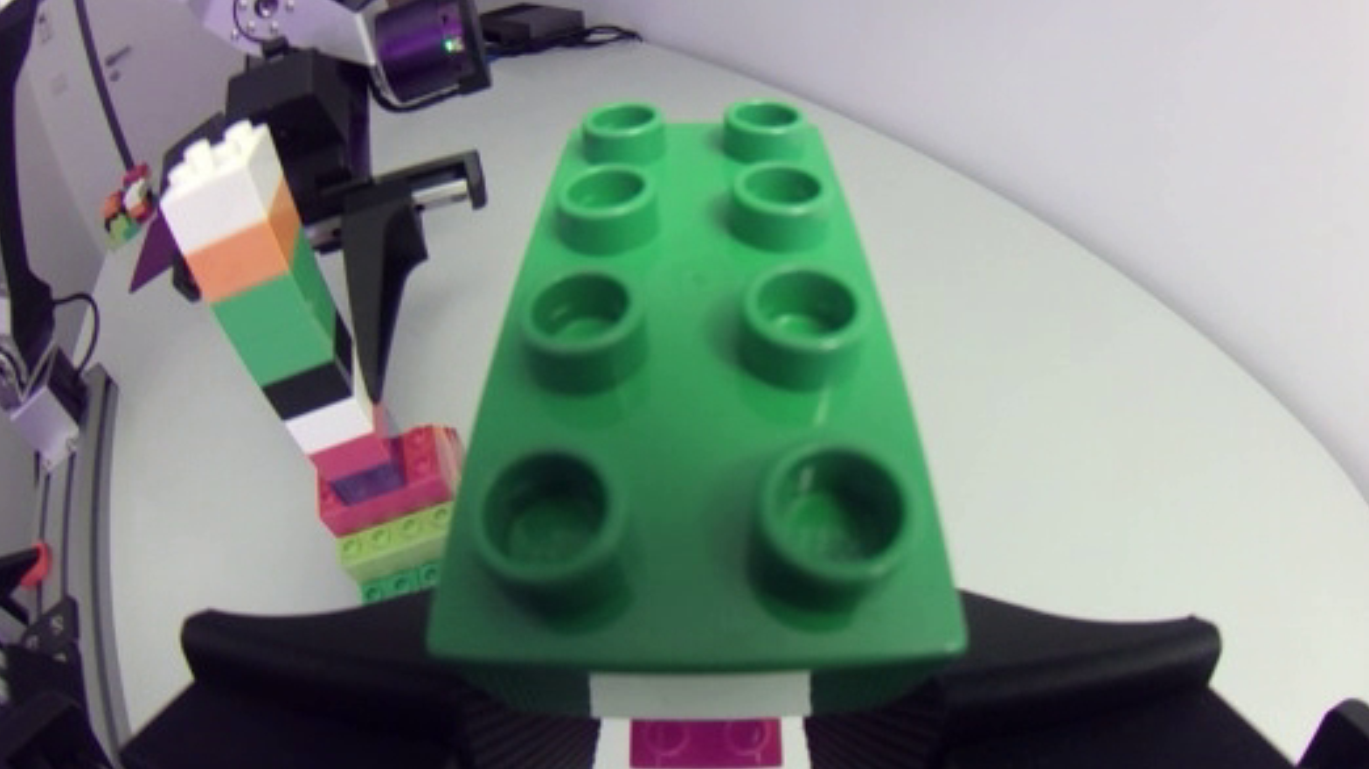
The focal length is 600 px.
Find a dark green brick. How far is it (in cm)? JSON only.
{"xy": [712, 402], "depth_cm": 6.2}
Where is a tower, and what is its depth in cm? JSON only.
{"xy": [276, 282], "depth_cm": 14.2}
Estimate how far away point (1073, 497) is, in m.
0.32
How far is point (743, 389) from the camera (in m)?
0.06
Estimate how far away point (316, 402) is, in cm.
17.9
